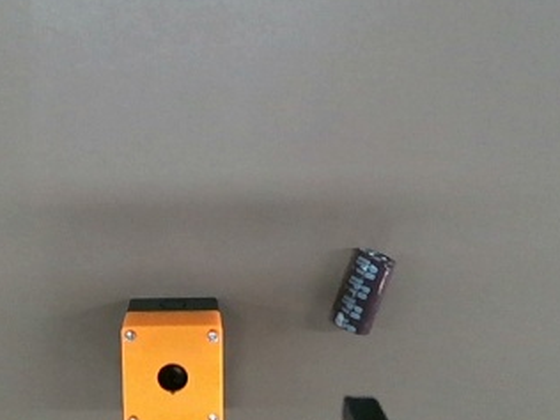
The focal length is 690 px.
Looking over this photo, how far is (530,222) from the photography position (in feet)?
1.878

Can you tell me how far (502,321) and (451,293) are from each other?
0.050m

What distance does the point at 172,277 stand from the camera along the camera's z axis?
54.4cm

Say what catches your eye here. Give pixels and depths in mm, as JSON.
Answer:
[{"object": "orange box", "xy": [172, 365], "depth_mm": 503}]

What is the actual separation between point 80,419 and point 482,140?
392mm

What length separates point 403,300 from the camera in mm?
573

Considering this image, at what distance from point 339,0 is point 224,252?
0.696 ft

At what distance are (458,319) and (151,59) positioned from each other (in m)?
0.322

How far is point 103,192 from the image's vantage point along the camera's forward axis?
522mm

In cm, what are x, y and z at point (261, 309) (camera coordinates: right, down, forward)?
(-1.6, 7.9, 55.9)

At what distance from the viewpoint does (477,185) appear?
56.0cm

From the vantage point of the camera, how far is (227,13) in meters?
0.506

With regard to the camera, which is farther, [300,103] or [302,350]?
[302,350]

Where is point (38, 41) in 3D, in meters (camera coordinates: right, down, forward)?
(-0.182, -0.127, 0.491)

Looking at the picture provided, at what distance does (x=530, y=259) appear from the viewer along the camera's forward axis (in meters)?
0.579

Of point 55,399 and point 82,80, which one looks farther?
point 55,399

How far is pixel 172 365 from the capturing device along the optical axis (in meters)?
0.503
